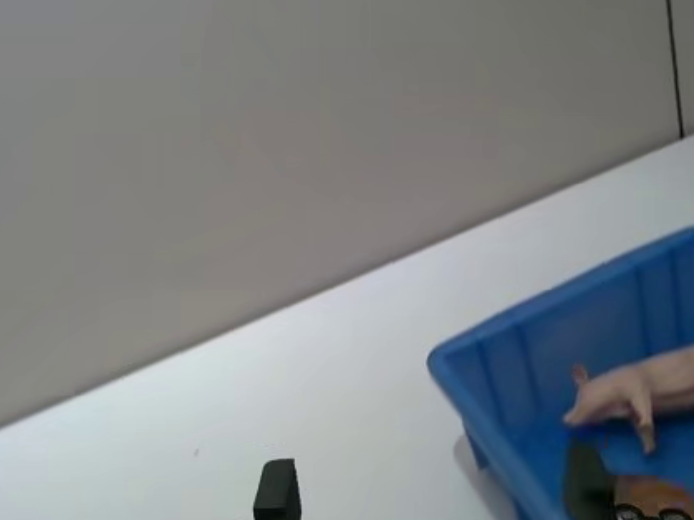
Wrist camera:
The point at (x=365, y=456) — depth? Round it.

0.37 m.

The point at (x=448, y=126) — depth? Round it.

0.54 m.

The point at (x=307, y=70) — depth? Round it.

0.49 m.

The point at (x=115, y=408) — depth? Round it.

0.49 m.

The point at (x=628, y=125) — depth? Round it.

0.58 m.

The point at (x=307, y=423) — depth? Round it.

0.41 m.

